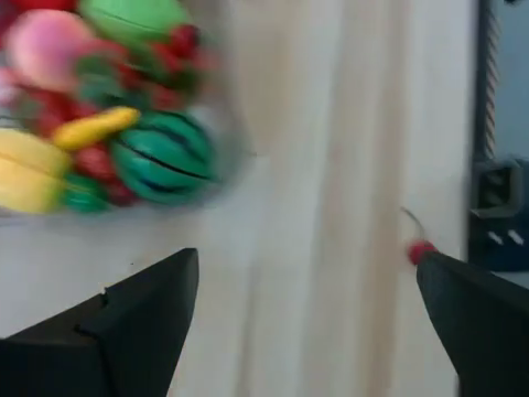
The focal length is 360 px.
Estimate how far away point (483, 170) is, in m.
0.312
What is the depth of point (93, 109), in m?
0.224
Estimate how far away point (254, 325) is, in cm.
26.9
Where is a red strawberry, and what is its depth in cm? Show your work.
Pixel: (92, 160)
Endpoints: (87, 147), (99, 179)
Size in pixels = sqrt((99 - 87)^2 + (179 - 147)^2) = 34 px
Actual size ≈ 2.1 cm
Distance = focal length * actual size / size in pixels = 360 * 2.1 / 34 = 22.2 cm
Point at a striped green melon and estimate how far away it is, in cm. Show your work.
Pixel: (162, 154)
Endpoints: (129, 187), (202, 129)
Size in pixels = sqrt((202 - 129)^2 + (187 - 129)^2) = 93 px
Actual size ≈ 5.8 cm
Distance = focal length * actual size / size in pixels = 360 * 5.8 / 93 = 22.5 cm
